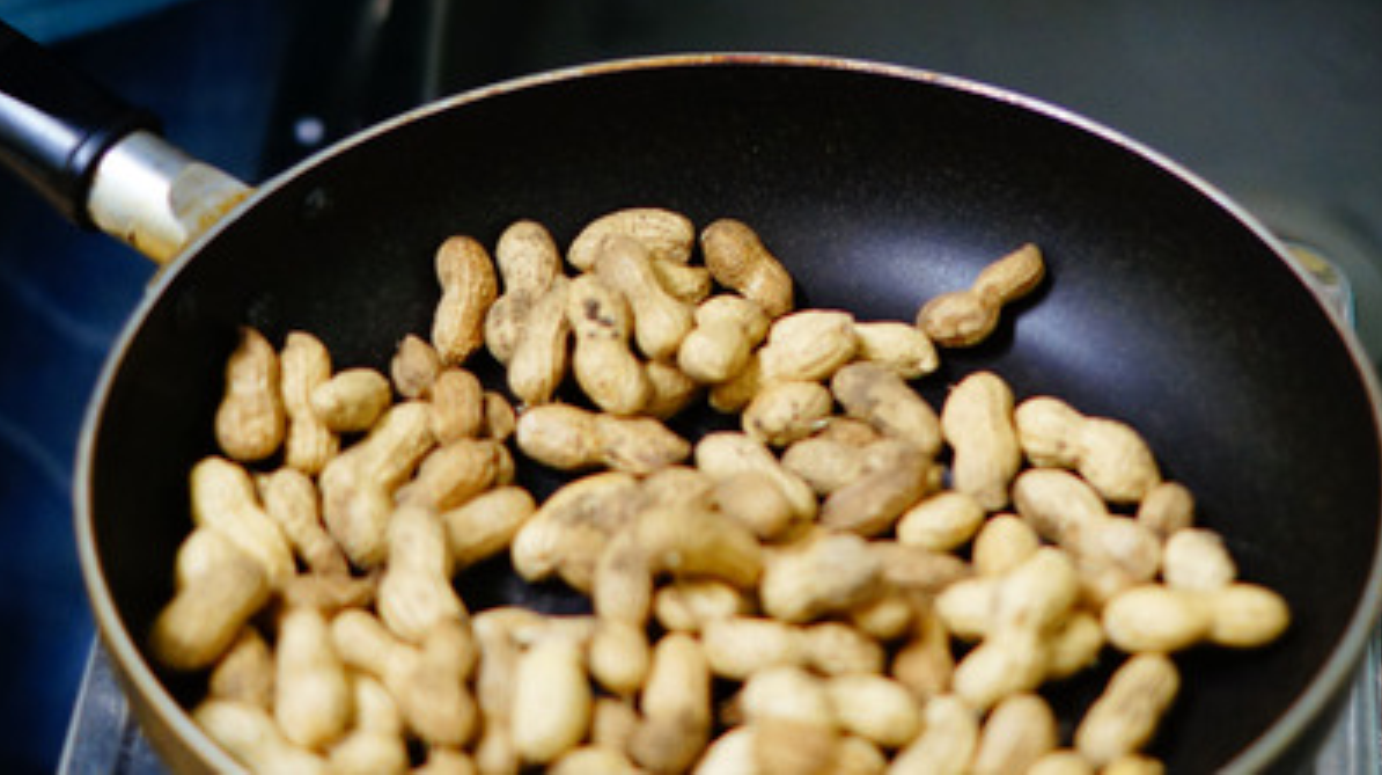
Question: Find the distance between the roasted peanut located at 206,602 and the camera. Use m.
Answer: 0.735 meters.

